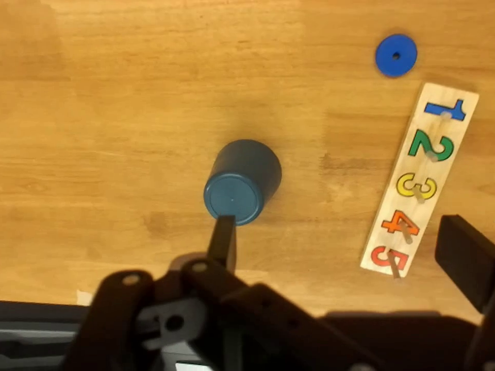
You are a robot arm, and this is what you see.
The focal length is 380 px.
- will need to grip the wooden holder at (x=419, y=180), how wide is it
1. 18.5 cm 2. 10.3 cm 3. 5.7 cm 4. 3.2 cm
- 3
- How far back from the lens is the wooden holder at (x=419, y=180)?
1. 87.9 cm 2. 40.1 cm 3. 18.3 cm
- 2
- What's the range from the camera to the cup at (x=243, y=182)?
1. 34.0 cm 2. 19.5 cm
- 1
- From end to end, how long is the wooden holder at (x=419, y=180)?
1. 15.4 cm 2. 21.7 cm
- 2
